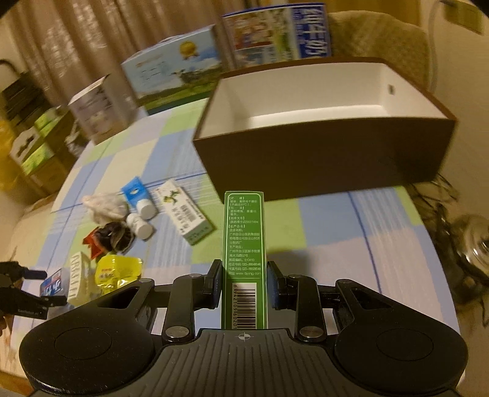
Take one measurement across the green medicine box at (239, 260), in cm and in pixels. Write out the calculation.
True size ≈ 2.6 cm
Opposite edges: (222, 260), (266, 260)
Apparent size = 266 - 222 = 44 px
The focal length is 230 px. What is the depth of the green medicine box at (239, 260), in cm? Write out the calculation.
Depth = focal length * true size / apparent size = 230 * 2.6 / 44 = 13.6 cm
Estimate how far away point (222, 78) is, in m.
0.398
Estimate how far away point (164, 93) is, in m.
0.583
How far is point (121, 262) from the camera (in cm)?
29.4
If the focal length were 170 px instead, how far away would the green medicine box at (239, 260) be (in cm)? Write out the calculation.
Depth = focal length * true size / apparent size = 170 * 2.6 / 44 = 10.0 cm
